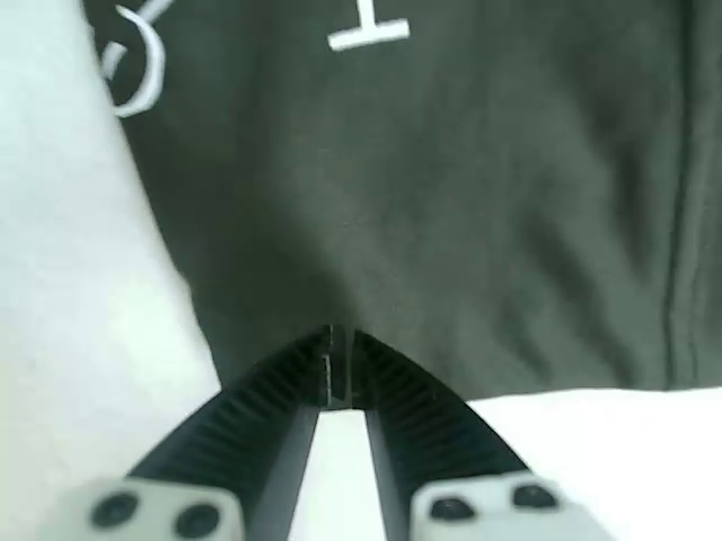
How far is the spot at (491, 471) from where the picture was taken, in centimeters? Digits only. 9
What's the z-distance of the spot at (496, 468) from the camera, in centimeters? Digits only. 9
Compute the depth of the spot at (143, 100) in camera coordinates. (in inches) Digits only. 6
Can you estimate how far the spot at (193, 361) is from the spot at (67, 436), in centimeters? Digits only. 7
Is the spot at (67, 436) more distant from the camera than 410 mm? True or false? False.
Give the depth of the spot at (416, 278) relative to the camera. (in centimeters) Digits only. 17
